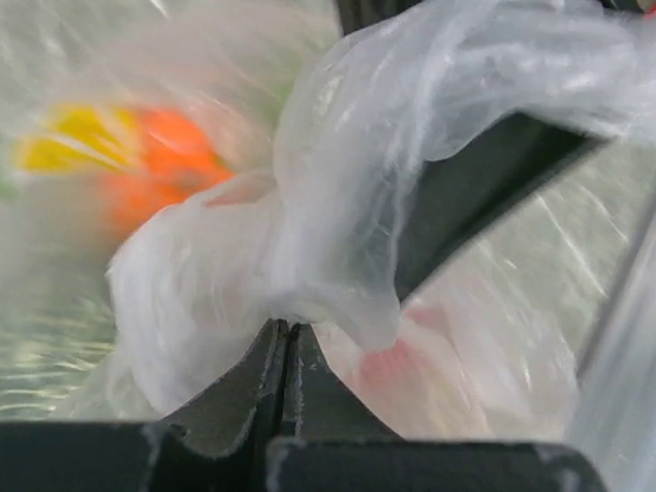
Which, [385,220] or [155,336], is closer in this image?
[385,220]

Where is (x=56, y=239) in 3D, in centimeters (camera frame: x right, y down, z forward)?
(-13.8, -0.4, 27.2)

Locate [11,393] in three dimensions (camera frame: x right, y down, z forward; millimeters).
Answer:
(-155, 73, 259)

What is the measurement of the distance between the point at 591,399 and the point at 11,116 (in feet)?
1.234

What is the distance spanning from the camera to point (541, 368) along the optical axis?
34.1 centimetres

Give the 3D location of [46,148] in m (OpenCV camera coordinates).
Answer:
(-0.142, -0.049, 0.272)

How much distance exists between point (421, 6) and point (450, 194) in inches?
1.70

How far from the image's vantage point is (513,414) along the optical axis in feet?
1.076

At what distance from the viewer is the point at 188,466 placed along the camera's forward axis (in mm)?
41

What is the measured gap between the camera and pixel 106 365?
26.7 centimetres

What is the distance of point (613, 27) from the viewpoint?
113 mm

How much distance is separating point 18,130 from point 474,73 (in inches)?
9.53

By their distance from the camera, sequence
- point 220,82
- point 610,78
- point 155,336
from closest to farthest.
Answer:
point 610,78
point 155,336
point 220,82

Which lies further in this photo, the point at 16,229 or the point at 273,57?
the point at 273,57

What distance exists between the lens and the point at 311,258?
0.133 metres

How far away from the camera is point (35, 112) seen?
0.275 metres

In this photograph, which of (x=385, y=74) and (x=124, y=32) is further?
(x=124, y=32)

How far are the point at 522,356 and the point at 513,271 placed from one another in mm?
53

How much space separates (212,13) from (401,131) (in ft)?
0.738

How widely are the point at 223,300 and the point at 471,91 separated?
3.31 inches

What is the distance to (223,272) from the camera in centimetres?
15.5

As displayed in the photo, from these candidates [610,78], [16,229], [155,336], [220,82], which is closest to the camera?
[610,78]

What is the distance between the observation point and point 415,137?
0.123 m
